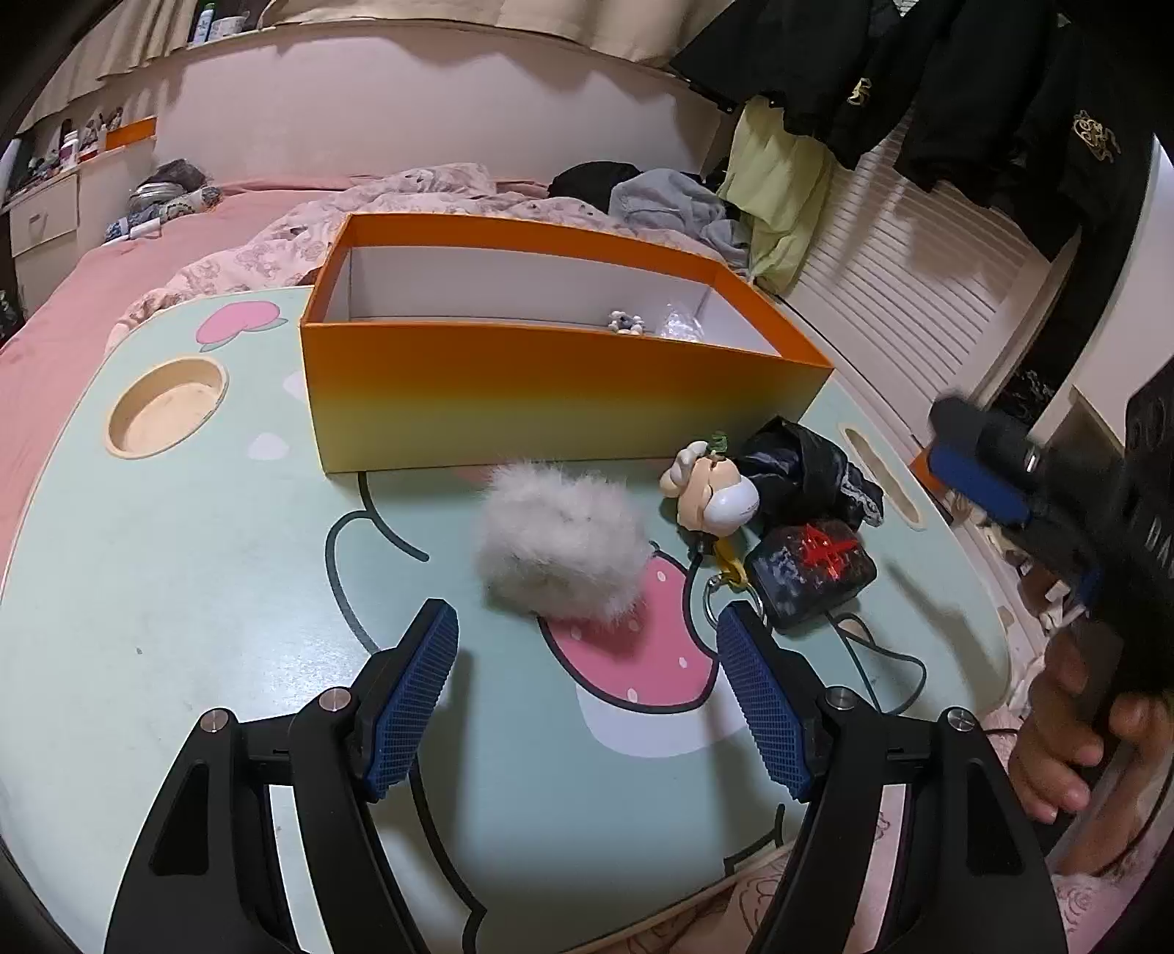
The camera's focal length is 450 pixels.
The position of the cartoon figure keychain at <712, 492>, relative to the white fluffy ball at <558, 547> in the camera's left/right, up/down and forward/back directions, is 5.6 cm right, 1.6 cm up and 3.7 cm forward.
Vertical direction of the white fluffy ball at <558, 547> from the orange box at <558, 397> in the frame: down
